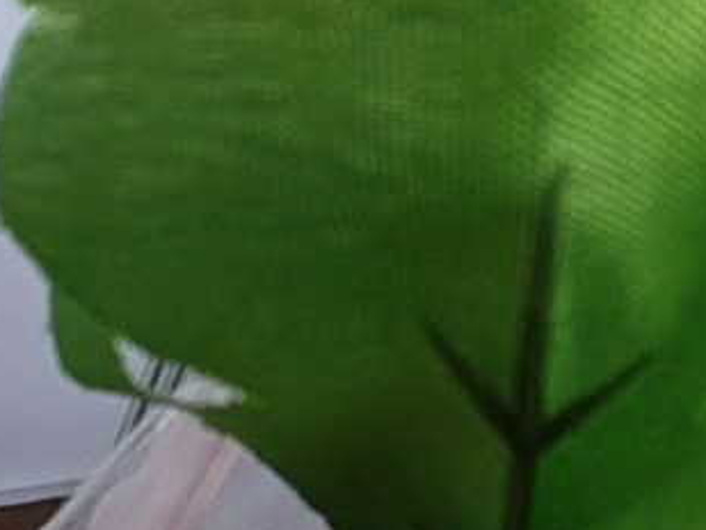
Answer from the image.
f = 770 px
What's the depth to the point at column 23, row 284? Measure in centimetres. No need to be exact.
55cm
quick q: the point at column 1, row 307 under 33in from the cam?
Yes
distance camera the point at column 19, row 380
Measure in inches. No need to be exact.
23in
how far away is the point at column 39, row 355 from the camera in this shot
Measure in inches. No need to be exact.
23in
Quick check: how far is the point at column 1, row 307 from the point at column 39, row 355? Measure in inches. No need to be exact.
3in
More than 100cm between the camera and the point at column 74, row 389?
No
